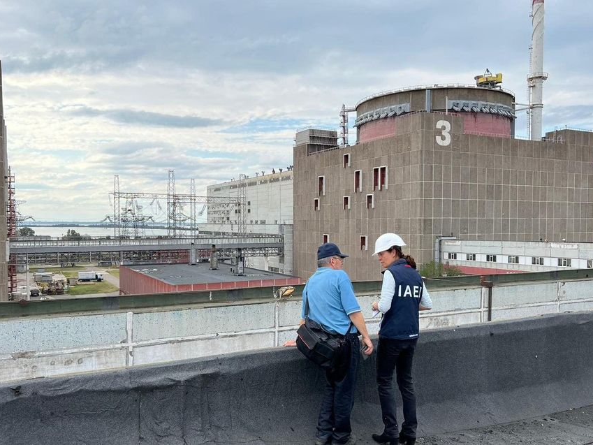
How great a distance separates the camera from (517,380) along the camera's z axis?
5510mm

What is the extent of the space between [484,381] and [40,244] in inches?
1949

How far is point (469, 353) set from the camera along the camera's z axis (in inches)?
208

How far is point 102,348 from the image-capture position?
5572 mm

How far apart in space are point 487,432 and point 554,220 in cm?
4858

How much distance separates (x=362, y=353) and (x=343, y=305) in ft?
2.19

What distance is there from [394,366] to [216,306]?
10.1 ft

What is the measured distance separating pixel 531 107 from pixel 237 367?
5306 centimetres

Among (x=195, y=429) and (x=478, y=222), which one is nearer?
(x=195, y=429)

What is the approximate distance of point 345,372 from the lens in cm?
425

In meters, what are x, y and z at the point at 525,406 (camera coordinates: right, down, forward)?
(2.45, 1.98, 5.40)

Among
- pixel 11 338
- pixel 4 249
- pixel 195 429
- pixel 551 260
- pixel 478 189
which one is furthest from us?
pixel 478 189

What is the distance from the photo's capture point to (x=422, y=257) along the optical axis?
42.1 metres

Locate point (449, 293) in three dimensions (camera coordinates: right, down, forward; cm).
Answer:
(240, 111, 790)

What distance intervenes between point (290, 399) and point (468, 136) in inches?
1677

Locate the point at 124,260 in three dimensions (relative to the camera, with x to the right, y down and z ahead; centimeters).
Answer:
(-2387, 534, 7002)

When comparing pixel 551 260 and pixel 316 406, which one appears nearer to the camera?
pixel 316 406

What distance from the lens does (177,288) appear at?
32786 mm

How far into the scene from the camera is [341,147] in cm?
5537

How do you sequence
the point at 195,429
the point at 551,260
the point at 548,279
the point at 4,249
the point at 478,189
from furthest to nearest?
the point at 478,189
the point at 551,260
the point at 4,249
the point at 548,279
the point at 195,429

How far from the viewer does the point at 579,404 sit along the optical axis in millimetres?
5674

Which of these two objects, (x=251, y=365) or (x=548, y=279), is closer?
(x=251, y=365)

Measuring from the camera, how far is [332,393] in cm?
432
